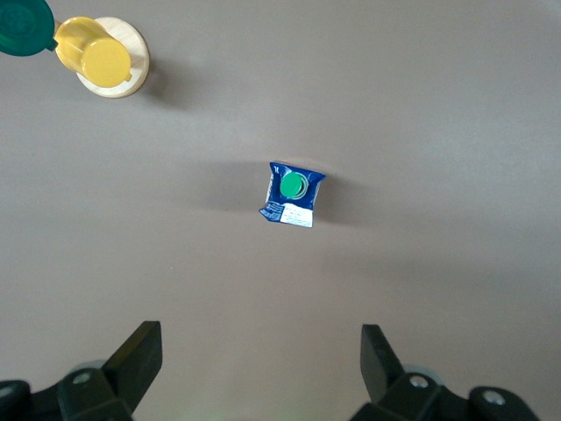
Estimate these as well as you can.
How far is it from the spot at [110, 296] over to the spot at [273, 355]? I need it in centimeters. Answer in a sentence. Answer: Measured point to point, the spot at [110, 296] and the spot at [273, 355] are 34.0 centimeters apart.
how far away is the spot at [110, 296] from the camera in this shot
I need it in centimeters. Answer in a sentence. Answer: The estimated depth of the spot at [110, 296] from the camera is 66.2 centimeters.
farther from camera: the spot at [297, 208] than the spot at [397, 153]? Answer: no
